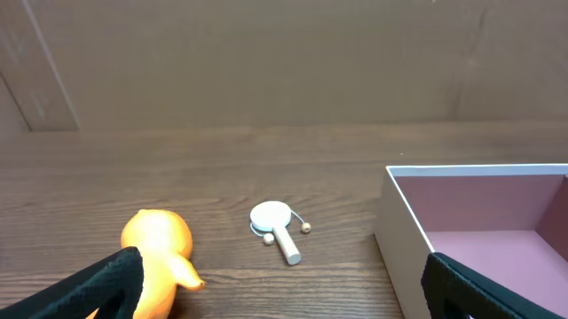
Operator: What's the camera's distance to the orange toy? A rough figure will do. Use a full sentence.
Robot: Seen from the camera, the orange toy lies at a depth of 26 cm.
Operator: What's the spacing between the jaw tips and the wooden handle? A rough figure will do. Use a full sentence.
Robot: Right now, the wooden handle is 22 cm from the gripper tips.
Operator: What's the left-right separation from the fingertips to the orange toy? A rough figure will do. Use a full sentence.
Robot: In the left-right direction, the orange toy is displaced from the claw by 12 cm left.
